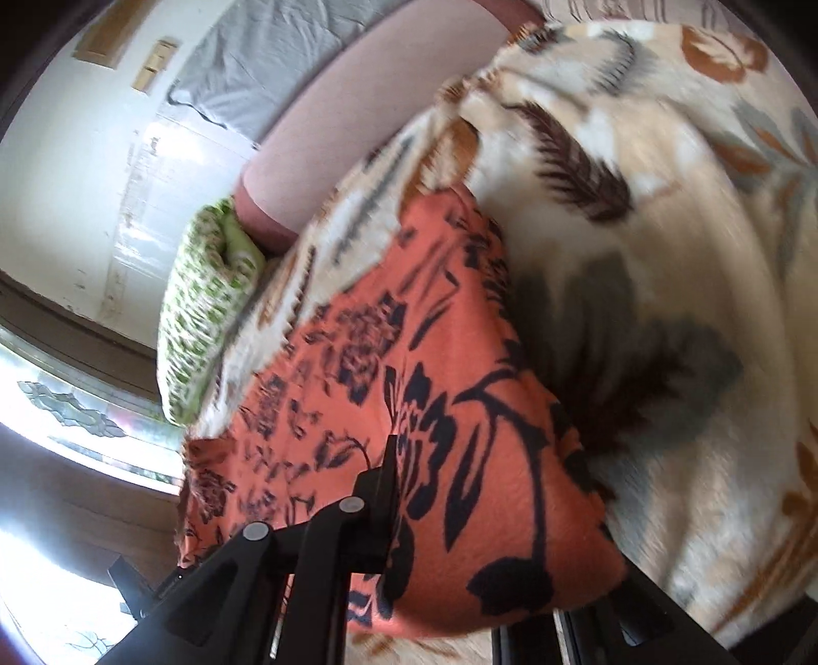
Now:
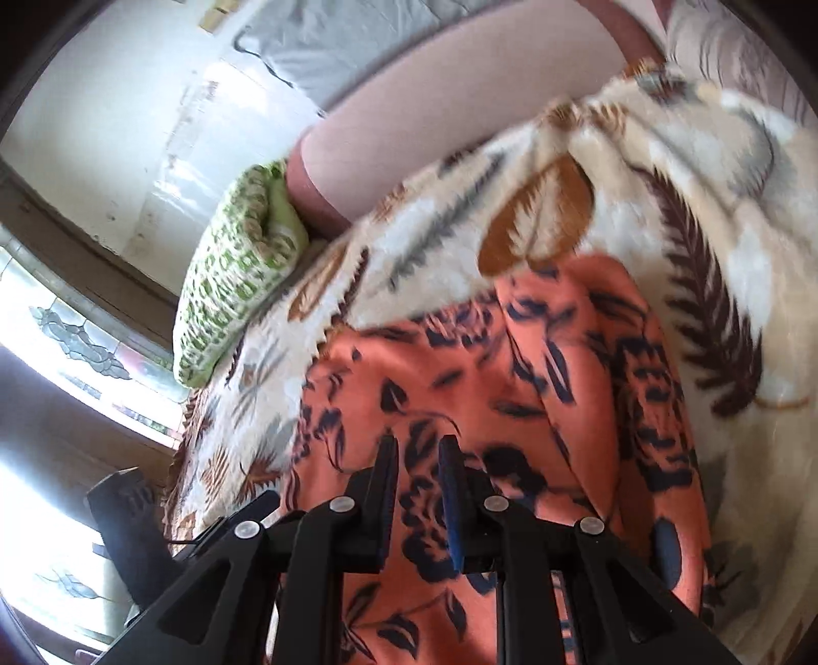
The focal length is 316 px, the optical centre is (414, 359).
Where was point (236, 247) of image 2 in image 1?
[202, 277]
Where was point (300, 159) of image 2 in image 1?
[245, 191]
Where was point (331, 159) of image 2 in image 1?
[272, 183]
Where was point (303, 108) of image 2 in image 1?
[239, 146]
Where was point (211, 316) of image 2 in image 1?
[190, 347]
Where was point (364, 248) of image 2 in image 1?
[311, 247]
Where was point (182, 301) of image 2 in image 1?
[160, 341]
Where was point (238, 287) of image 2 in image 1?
[209, 313]
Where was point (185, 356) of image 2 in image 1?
[173, 392]
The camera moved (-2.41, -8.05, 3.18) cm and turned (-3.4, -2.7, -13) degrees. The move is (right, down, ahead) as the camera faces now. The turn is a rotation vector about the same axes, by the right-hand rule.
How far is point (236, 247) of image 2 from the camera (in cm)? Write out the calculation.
Same point in image 1: (202, 277)
Lens distortion: too large to triangulate
Depth ≈ 49.7 cm
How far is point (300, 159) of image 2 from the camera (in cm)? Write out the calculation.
Same point in image 1: (245, 191)
Lens distortion: too large to triangulate
Depth ≈ 51.7 cm
